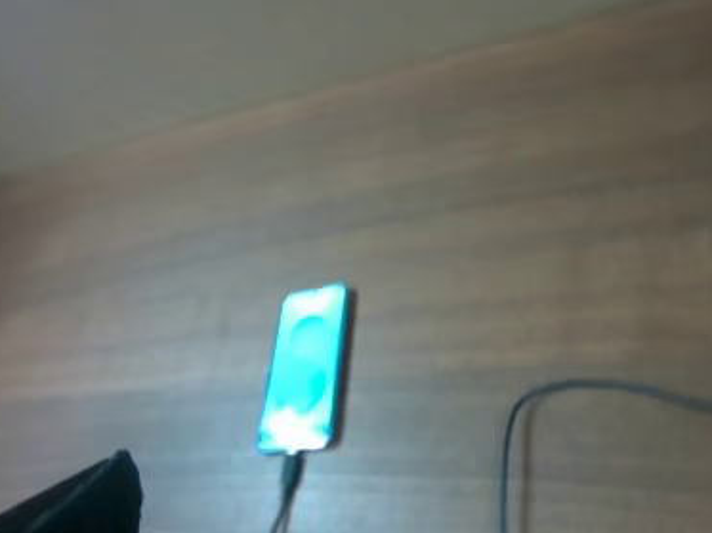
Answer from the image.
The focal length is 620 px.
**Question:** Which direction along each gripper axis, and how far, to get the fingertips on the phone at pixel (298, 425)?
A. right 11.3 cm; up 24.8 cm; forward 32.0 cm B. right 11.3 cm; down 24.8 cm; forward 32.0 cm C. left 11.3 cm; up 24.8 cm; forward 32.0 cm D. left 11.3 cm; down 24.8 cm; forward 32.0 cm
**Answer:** D

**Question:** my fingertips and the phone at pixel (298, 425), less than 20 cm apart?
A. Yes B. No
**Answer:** B

